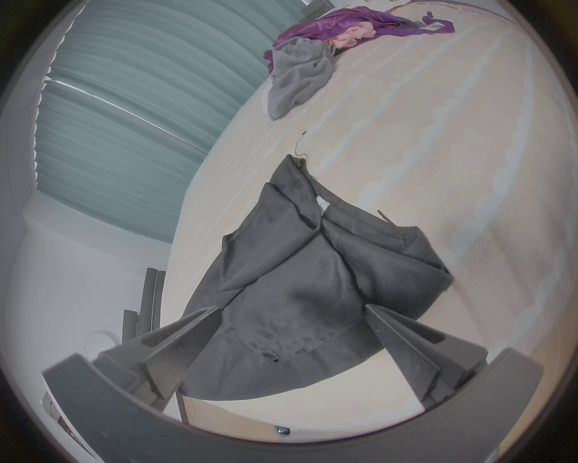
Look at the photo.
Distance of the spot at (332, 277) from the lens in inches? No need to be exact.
5 inches
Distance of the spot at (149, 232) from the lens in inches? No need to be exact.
73 inches
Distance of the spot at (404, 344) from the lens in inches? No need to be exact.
2 inches
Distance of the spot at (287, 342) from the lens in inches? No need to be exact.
5 inches
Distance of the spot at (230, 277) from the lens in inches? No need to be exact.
8 inches
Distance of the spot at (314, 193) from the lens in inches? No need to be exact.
7 inches
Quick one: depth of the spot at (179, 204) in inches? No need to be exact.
68 inches
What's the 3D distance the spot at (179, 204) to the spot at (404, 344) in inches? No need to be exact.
88 inches
